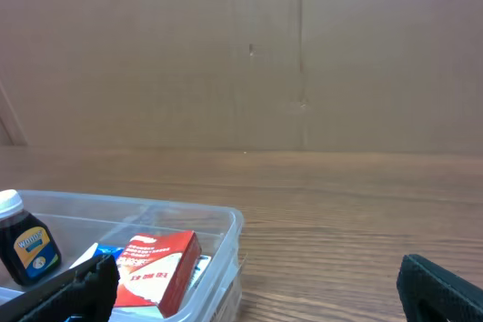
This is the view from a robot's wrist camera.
Input: How far in front of the end effector tip, along its axis, is the bottle at (29, 253)?
1. 0.369 m
2. 0.196 m
Output: 2. 0.196 m
Input: I'm aiming for the red box at (156, 260): left or right from here?
1. right
2. left
Output: 2. left
Input: How far is it, along the gripper's heading, from the fingertips to the red box at (156, 260)?
1. 0.032 m
2. 0.083 m
3. 0.052 m
4. 0.135 m
Output: 4. 0.135 m
Input: The container at (87, 218), left of the hand or right of it?
1. left
2. right
Output: 1. left
Input: What's the left-right separation from the fingertips to the bottle at (29, 253)?
1. left: 0.267 m
2. right: 0.267 m
Output: 1. left: 0.267 m
